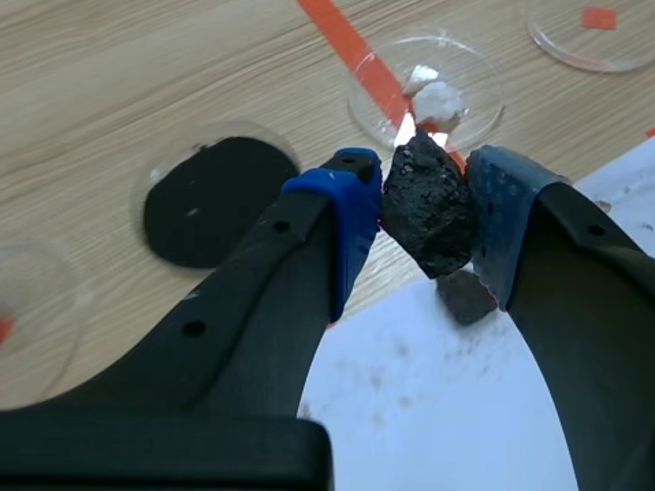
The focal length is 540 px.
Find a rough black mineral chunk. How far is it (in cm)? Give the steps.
Pixel: (428, 214)
Opposite edges: (395, 238), (463, 177)
Size in pixels = sqrt((463 - 395)**2 + (238 - 177)**2) = 91 px
Physical size ~ 2.3 cm
Depth = focal length * physical size / size in pixels = 540 * 2.3 / 91 = 13.6 cm
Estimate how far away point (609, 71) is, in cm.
32.0
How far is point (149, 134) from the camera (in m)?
0.305
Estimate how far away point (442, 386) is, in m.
0.227
